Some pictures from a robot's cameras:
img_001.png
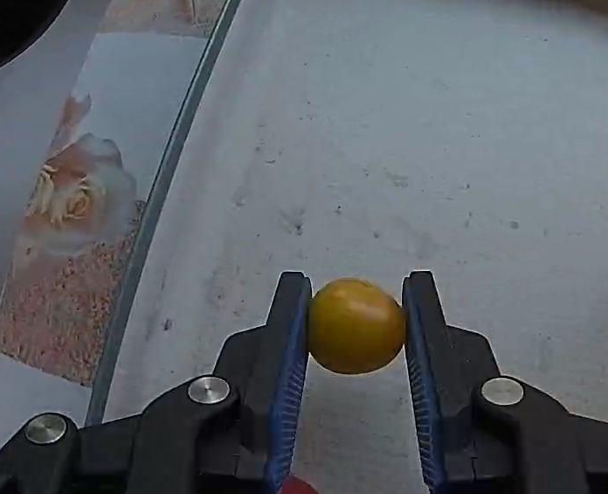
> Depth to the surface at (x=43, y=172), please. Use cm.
It's roughly 18.0 cm from the lens.
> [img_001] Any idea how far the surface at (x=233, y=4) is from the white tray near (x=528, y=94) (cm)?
roughly 10.3 cm
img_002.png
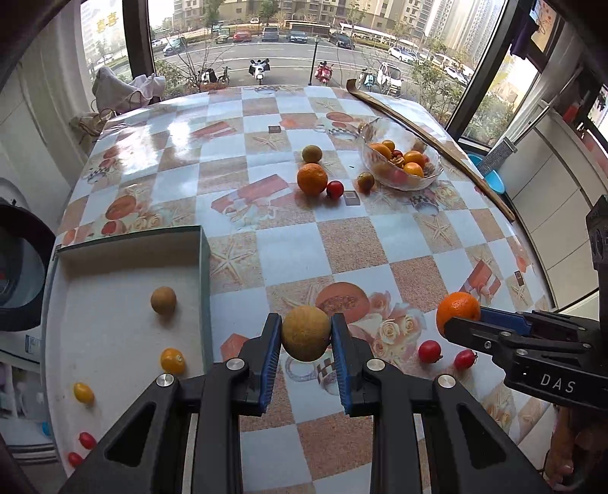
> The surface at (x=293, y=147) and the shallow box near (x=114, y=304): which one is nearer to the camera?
the shallow box near (x=114, y=304)
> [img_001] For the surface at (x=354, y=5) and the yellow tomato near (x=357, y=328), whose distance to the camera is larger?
That's the surface at (x=354, y=5).
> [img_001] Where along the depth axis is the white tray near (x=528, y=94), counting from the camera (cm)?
Somewhere near 16.8 cm.
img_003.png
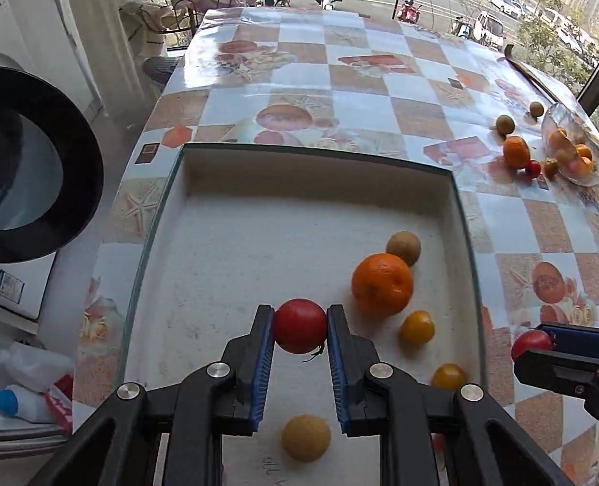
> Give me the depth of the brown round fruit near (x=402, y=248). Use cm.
That's 18.8 cm.
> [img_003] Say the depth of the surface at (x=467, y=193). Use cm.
Roughly 24.2 cm from the viewpoint.
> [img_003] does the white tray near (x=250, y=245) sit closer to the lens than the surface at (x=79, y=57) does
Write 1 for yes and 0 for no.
1
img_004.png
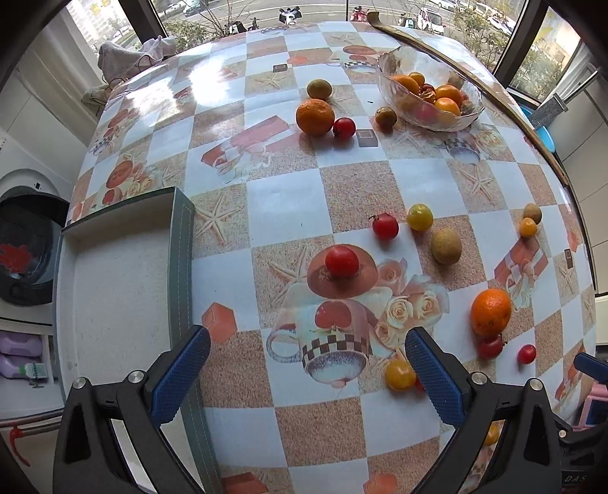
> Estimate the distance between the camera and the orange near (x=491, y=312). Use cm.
The camera is 13.7 cm from the orange near (x=491, y=312).
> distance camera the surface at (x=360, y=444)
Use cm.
The depth is 14.2 cm.
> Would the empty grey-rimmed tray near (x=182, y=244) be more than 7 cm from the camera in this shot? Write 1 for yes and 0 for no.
1
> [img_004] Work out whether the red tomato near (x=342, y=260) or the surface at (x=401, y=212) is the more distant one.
The farther one is the surface at (x=401, y=212).
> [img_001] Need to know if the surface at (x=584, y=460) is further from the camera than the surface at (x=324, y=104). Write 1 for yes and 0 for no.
0
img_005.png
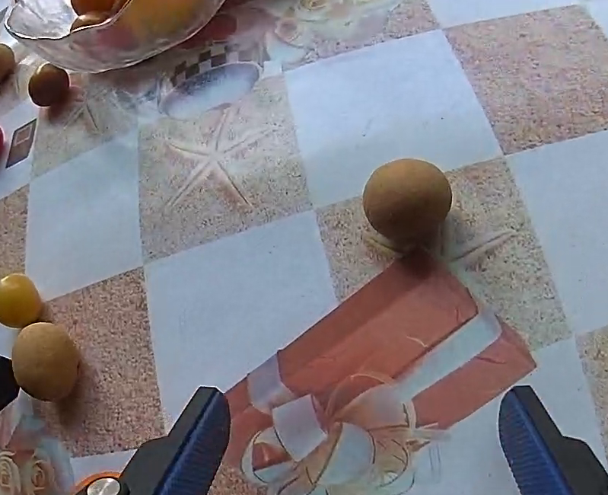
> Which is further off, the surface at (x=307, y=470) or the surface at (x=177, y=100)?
The surface at (x=177, y=100) is further away.
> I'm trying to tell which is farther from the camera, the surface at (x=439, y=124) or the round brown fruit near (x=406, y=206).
It's the surface at (x=439, y=124).
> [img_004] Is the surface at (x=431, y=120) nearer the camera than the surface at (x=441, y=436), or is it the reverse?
The surface at (x=441, y=436) is the nearer one.
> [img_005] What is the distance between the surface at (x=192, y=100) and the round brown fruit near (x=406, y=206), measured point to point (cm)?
Somewhere around 10.9 cm.
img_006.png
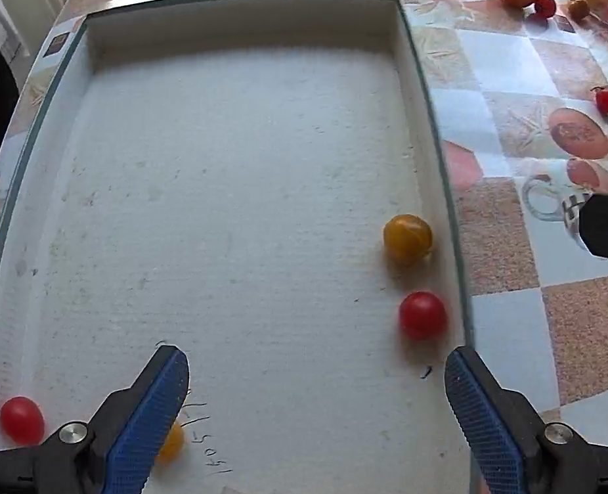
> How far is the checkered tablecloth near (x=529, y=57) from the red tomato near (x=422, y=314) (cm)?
Roughly 22.0 cm in a straight line.
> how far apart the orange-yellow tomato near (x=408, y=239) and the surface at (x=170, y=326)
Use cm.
Straight line: 11.2 cm.
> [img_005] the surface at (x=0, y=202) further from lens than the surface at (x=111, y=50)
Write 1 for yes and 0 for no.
1
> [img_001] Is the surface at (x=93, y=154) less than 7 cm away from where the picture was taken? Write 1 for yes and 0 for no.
0
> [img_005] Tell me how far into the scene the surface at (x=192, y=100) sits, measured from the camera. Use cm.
About 18.7 cm from the camera.
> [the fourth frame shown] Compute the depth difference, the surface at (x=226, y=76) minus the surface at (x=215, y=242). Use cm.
Around 5.1 cm, I think.
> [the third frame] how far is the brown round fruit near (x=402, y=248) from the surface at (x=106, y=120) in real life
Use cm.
About 136.1 cm, straight-line.
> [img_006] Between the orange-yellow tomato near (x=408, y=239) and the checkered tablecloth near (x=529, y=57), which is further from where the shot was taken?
The checkered tablecloth is further.
